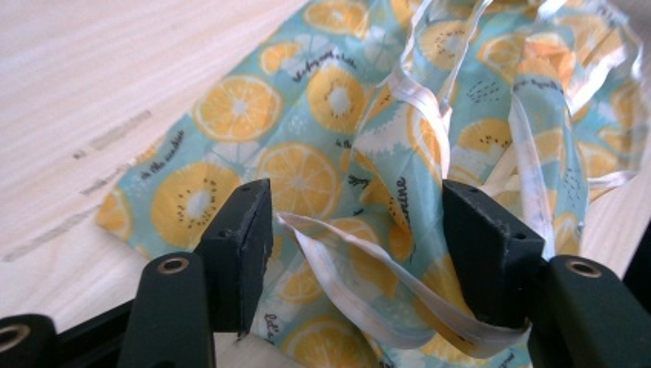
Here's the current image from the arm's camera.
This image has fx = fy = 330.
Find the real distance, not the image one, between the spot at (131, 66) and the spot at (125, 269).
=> 13.9 cm
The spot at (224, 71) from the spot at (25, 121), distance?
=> 12.3 cm
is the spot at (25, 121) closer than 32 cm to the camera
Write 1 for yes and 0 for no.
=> 1
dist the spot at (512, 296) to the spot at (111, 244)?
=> 18.8 cm
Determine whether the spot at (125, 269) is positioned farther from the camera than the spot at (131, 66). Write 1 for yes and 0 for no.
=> 0
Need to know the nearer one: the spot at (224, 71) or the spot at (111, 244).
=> the spot at (111, 244)
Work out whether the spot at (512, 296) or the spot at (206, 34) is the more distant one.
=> the spot at (206, 34)
